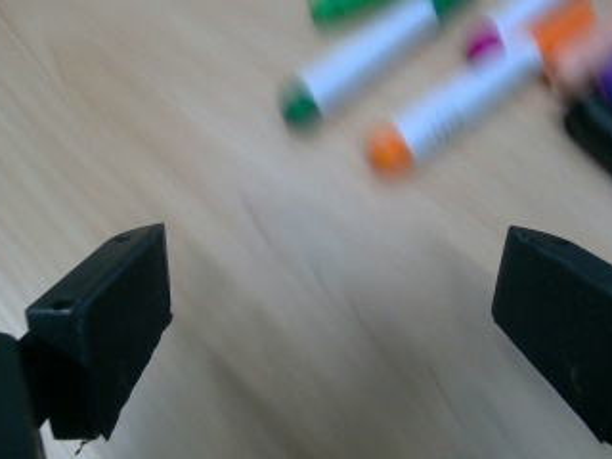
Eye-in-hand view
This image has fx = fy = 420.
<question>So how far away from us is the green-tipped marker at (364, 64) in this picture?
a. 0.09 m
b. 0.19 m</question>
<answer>b.</answer>
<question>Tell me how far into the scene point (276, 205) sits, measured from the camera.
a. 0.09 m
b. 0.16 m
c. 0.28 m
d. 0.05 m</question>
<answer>b.</answer>
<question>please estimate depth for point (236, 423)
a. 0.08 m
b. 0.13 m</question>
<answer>b.</answer>
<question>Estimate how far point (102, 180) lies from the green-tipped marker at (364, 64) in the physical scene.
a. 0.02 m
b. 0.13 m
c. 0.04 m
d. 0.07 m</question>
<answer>b.</answer>
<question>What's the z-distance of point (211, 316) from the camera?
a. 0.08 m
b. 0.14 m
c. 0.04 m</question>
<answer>b.</answer>
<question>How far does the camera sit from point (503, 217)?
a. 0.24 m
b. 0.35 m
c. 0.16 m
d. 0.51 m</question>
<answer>c.</answer>
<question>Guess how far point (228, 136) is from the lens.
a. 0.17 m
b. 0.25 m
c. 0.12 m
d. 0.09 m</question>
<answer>a.</answer>
